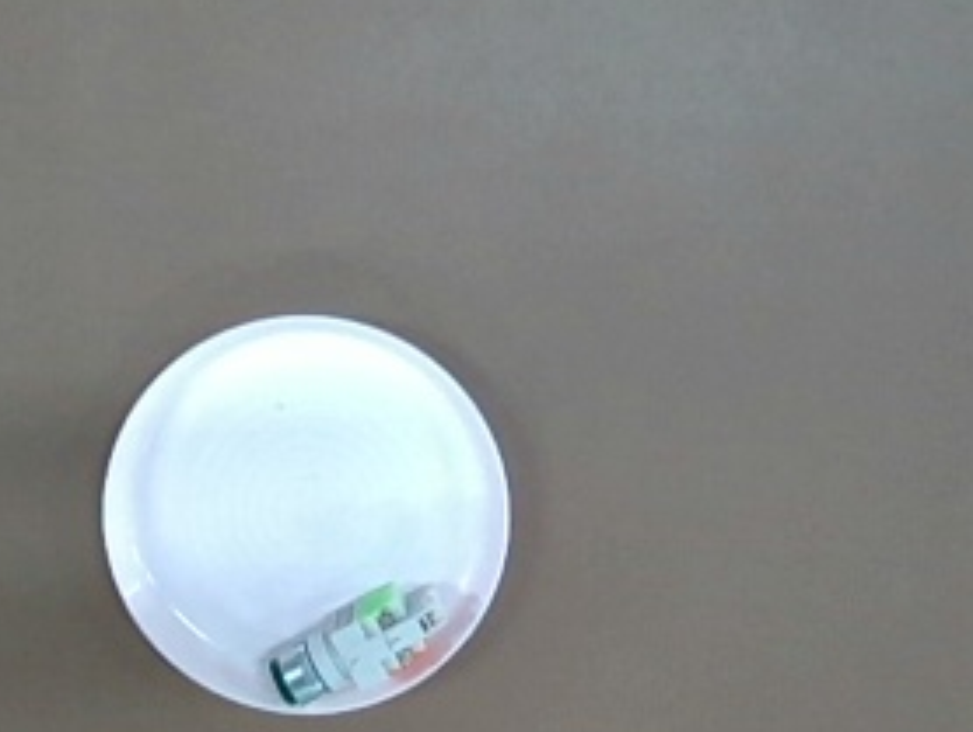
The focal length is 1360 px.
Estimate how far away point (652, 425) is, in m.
0.622
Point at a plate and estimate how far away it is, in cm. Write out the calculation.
Location: (285, 460)
Edges: (103, 516), (512, 516)
Size in the image = 512 - 103 = 409 px
True size ≈ 18.6 cm
Distance = focal length × true size / size in the image = 1360 × 18.6 / 409 = 61.8 cm
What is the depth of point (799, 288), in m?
0.613
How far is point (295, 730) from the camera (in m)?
0.642
